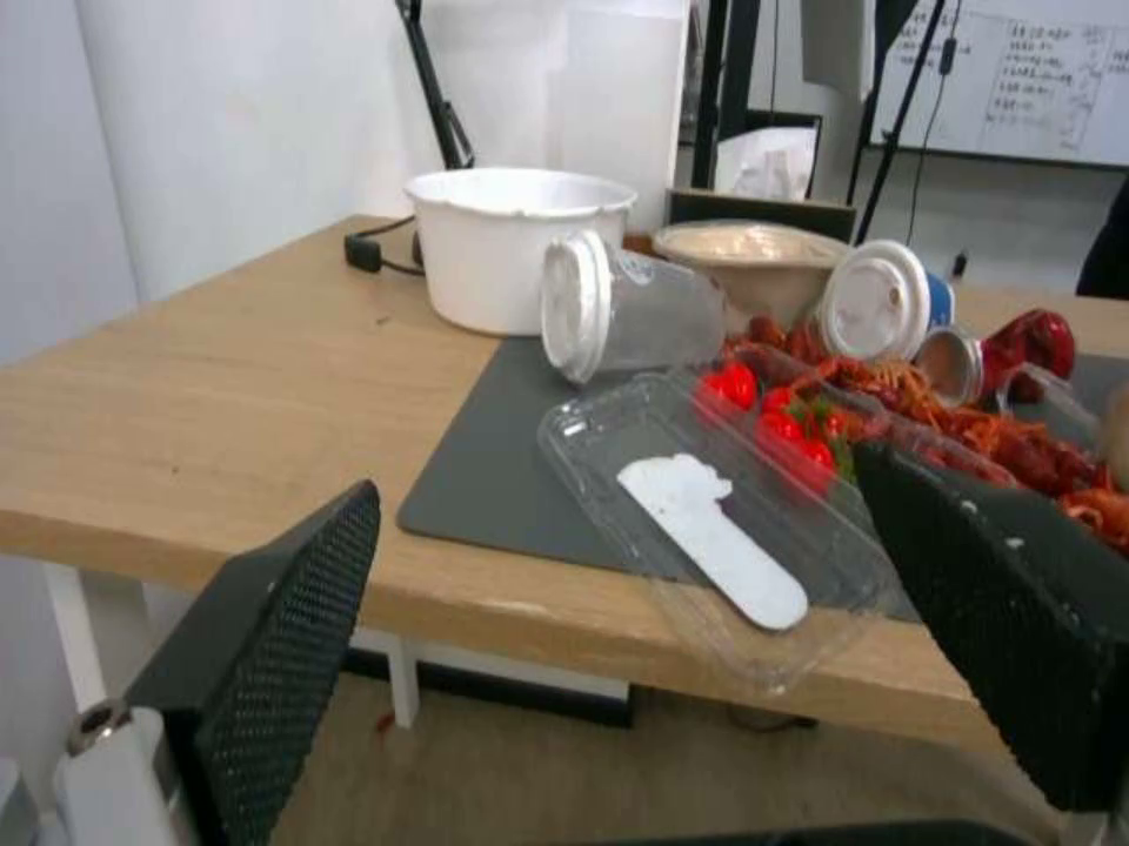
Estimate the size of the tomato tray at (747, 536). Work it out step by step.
True size ≈ 19.0 cm
Opposite edges: (630, 382), (836, 651)
Size in the image = √((836 − 630)² + (651 − 382)²) = 339 px
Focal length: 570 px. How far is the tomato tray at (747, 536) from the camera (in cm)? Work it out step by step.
Depth = focal length × true size / size in the image = 570 × 19.0 / 339 = 31.9 cm
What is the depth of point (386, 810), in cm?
97.8
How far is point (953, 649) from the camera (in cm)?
9.2
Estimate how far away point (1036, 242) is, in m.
2.626
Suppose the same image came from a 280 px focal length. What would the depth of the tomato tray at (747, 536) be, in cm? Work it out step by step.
Depth = focal length × true size / size in the image = 280 × 19.0 / 339 = 15.7 cm
